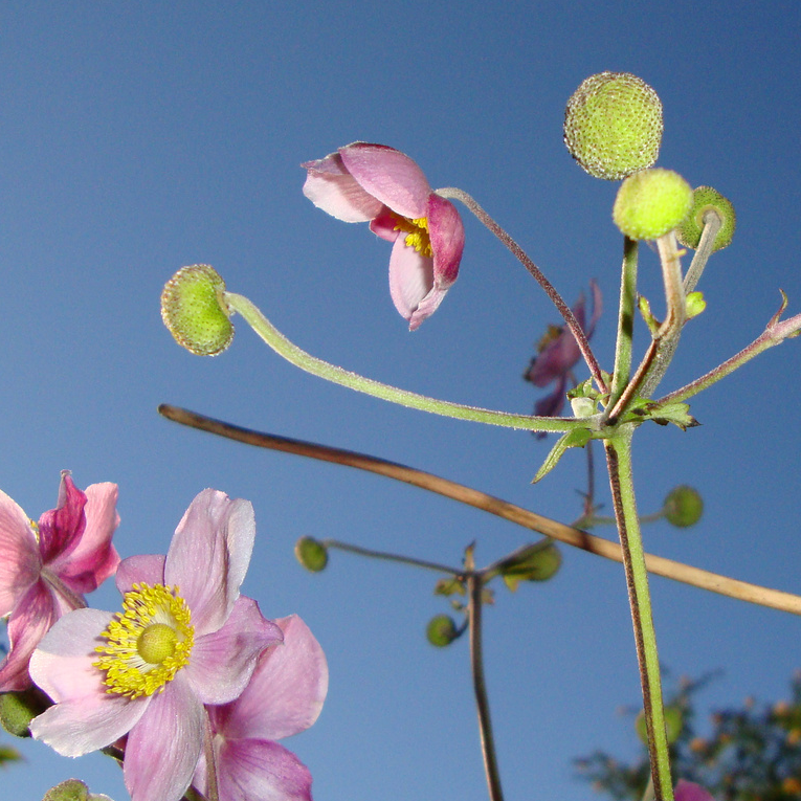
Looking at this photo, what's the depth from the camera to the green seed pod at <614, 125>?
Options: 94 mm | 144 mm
144 mm
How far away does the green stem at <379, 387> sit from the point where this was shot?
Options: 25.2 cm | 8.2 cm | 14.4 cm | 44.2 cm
14.4 cm
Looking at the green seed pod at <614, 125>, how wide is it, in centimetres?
1.3 cm
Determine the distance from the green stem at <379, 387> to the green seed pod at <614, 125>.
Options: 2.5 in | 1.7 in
1.7 in
